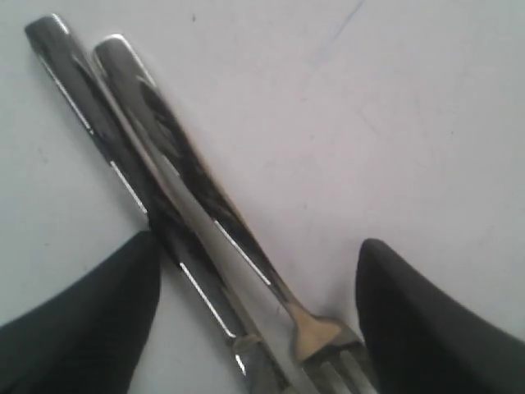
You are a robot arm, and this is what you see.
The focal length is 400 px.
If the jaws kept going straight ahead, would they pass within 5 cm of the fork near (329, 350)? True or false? true
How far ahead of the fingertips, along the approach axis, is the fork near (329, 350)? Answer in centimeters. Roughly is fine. 1
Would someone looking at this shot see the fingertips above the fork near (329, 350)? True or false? true
